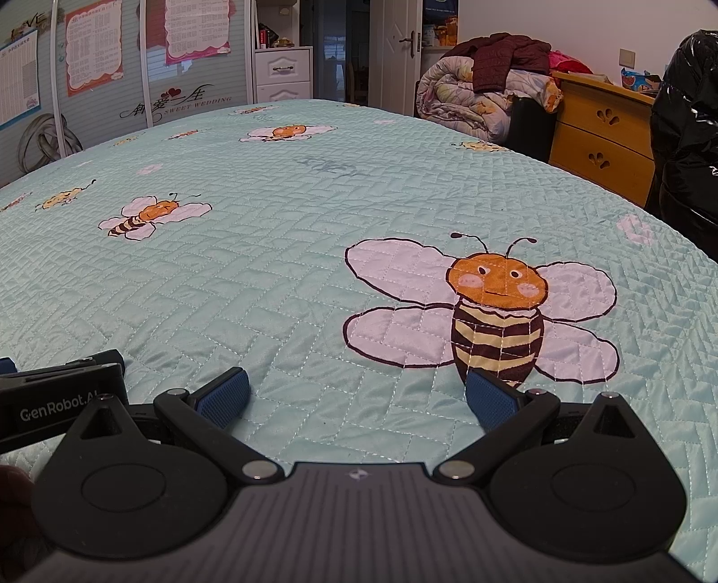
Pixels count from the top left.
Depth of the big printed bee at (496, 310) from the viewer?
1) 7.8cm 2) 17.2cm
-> 2
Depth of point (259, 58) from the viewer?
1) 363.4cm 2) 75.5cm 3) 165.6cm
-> 3
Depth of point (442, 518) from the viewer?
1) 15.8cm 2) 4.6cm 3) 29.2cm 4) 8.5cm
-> 2
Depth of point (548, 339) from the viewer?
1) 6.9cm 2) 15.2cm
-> 2
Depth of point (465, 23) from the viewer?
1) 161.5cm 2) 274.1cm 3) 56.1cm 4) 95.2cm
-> 1
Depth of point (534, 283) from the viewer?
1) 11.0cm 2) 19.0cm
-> 2
